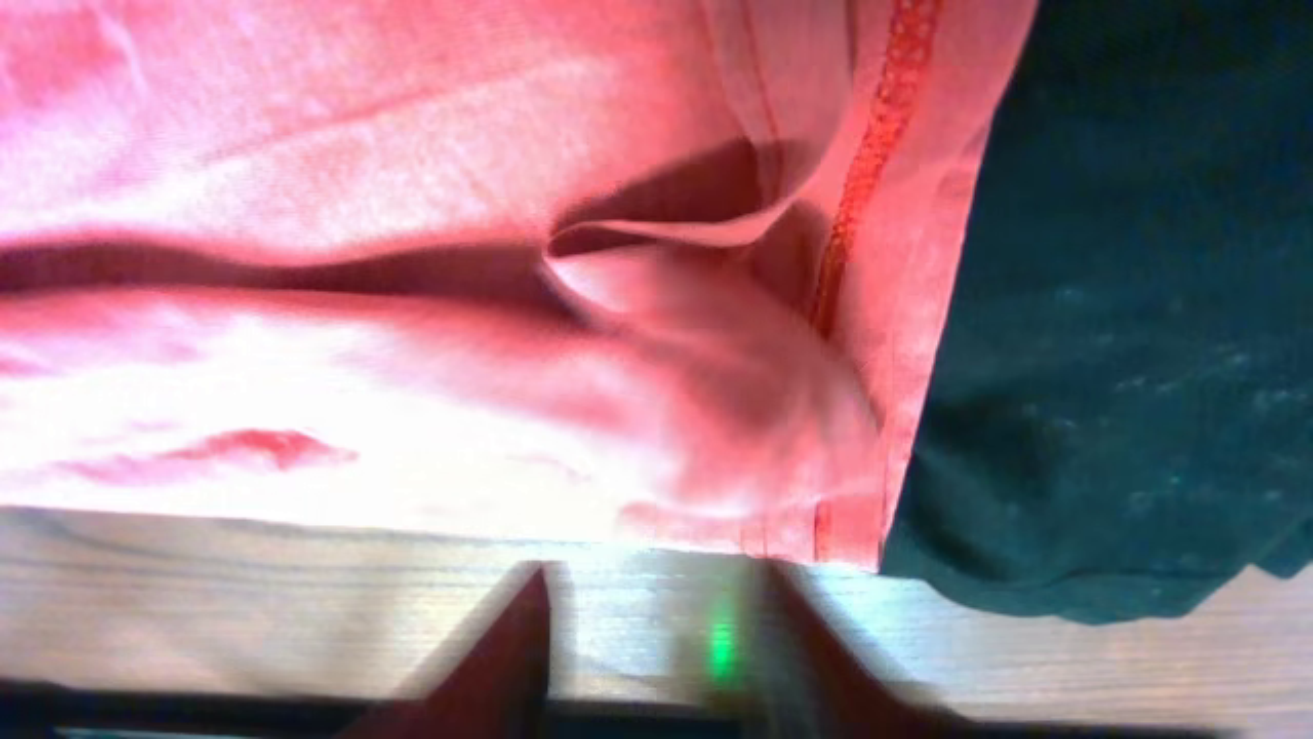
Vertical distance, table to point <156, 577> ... 0.0 cm
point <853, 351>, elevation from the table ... 1.7 cm
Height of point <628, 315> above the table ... 1.7 cm
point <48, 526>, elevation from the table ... 0.0 cm
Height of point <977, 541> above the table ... 2.0 cm
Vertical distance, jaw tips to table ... 8.2 cm
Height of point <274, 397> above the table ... 1.5 cm
